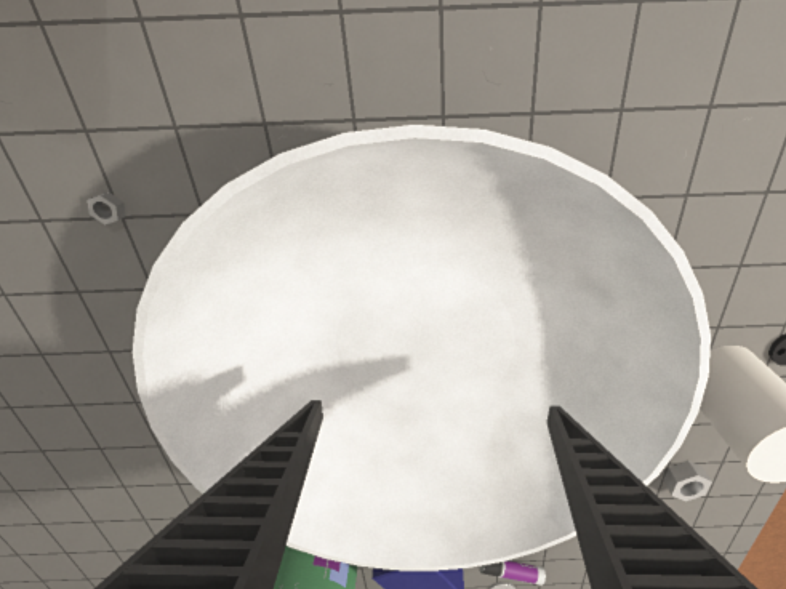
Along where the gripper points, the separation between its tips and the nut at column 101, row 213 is 0.044 m.
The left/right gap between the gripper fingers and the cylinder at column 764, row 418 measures 0.127 m to the right.
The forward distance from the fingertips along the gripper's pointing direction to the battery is 0.051 m.
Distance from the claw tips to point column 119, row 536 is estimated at 0.250 m.
